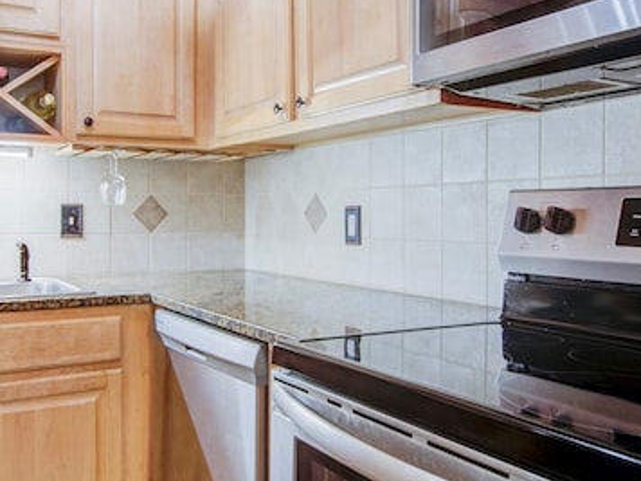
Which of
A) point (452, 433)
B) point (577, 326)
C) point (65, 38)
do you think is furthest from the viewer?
point (65, 38)

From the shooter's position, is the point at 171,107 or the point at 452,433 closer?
the point at 452,433

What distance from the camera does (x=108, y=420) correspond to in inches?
72.0

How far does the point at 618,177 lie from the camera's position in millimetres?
1366

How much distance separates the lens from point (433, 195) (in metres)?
1.76

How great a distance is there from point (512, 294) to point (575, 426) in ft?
2.13

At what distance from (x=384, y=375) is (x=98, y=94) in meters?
1.46

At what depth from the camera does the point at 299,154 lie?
2.29 metres

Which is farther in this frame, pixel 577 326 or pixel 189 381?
pixel 189 381

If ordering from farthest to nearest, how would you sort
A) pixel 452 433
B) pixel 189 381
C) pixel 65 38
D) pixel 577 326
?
pixel 65 38 → pixel 189 381 → pixel 577 326 → pixel 452 433

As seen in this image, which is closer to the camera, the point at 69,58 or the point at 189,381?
the point at 189,381

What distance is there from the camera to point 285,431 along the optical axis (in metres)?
1.21

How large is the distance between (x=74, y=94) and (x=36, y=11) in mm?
272

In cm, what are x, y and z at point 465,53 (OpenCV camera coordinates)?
(25, -33, 117)

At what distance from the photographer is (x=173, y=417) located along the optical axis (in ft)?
5.71

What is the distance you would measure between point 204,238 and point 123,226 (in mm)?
328

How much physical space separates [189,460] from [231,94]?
3.53 ft

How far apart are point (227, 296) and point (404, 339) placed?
712mm

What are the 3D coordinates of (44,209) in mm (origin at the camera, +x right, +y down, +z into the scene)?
(-960, -105, 2190)

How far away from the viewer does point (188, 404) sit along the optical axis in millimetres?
1644

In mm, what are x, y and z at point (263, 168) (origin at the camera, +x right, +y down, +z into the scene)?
(-220, -276, 2491)

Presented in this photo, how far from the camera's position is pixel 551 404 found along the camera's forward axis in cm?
83

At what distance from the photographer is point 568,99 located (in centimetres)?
141
